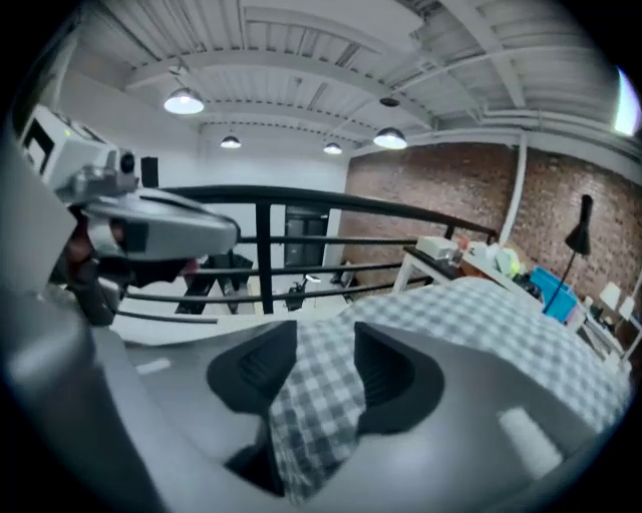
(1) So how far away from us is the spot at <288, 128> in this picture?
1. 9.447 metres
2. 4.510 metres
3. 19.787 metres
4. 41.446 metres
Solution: 2
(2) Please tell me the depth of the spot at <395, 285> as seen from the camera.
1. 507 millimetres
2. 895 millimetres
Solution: 2
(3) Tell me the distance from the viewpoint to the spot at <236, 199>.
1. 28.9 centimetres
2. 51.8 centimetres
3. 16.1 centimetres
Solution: 2
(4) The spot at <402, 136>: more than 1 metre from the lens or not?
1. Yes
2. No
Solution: 1
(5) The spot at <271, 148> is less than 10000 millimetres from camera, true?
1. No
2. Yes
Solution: 2
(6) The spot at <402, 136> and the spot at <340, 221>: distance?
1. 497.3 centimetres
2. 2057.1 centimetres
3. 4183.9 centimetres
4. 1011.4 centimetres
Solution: 1
